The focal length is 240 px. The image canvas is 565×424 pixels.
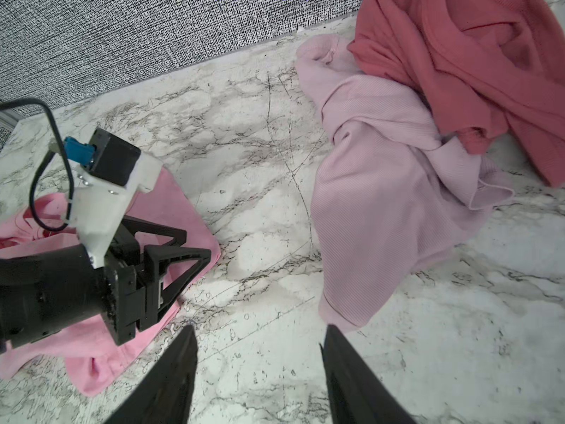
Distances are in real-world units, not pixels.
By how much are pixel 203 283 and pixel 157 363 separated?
0.218 meters

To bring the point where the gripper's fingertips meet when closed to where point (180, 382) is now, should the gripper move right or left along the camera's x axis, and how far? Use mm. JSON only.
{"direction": "left", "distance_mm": 23}

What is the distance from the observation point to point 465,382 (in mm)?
200

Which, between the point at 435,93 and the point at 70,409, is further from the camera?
the point at 70,409

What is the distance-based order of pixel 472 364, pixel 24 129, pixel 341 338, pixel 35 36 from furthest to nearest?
pixel 24 129 > pixel 35 36 > pixel 472 364 > pixel 341 338

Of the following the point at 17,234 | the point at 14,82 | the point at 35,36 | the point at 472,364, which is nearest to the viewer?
the point at 472,364

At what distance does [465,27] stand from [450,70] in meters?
0.052

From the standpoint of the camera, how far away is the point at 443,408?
0.197m

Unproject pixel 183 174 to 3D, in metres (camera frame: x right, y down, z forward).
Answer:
(-0.154, -0.054, 0.353)

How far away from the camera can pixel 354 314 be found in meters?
0.197

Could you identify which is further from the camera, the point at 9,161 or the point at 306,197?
the point at 9,161

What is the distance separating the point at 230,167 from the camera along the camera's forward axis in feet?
1.099

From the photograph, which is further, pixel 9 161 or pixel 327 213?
pixel 9 161

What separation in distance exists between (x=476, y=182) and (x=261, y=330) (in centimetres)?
22.9

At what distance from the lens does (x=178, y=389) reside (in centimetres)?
7.5

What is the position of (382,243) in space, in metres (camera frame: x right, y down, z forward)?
(0.086, 0.025, 0.217)

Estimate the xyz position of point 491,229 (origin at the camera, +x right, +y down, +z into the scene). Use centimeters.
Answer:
(18.6, 1.4, 23.3)

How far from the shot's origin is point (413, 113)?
0.726 feet

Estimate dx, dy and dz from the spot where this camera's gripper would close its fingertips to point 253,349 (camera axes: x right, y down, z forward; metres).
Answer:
(-0.021, 0.082, 0.146)

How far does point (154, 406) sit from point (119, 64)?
0.627 meters

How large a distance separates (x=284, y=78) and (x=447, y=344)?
36.8 centimetres

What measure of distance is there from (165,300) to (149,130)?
0.326 metres

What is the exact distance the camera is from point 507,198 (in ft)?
0.701

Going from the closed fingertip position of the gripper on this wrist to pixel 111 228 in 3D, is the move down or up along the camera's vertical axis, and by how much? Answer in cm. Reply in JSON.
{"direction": "up", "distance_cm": 3.6}

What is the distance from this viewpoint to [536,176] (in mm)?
241

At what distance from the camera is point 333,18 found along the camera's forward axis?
0.415 metres

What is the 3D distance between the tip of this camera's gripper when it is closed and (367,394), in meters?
0.044
